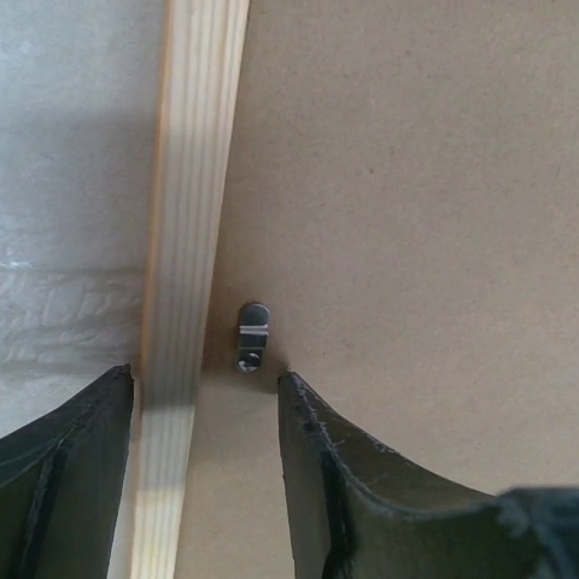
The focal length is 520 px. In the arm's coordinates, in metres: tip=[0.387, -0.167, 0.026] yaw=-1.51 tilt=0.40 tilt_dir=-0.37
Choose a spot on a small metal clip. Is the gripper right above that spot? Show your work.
Small metal clip: at (256, 310)
Where the gripper would land: (204, 374)
Gap right in the picture ≈ 0.015 m
Gap up in the picture ≈ 0.020 m
Picture right, in the arm's axes = (cos(yaw), sin(yaw)) = (cos(-1.51), sin(-1.51)) = (0.061, -0.998)
Picture up, in the arm's axes = (-sin(yaw), cos(yaw)) = (0.998, 0.061)
Move = gap right × picture right + gap up × picture up = 0.015 × (0.061, -0.998) + 0.020 × (0.998, 0.061) = (0.021, -0.014) m
New position = tip + move = (0.387, -0.167) + (0.021, -0.014) = (0.408, -0.181) m
Length of the move = √(0.021² + (-0.014)²) = 0.025 m
Lined up (within 0.02 m)? 0.025 ≥ 0.02, so no
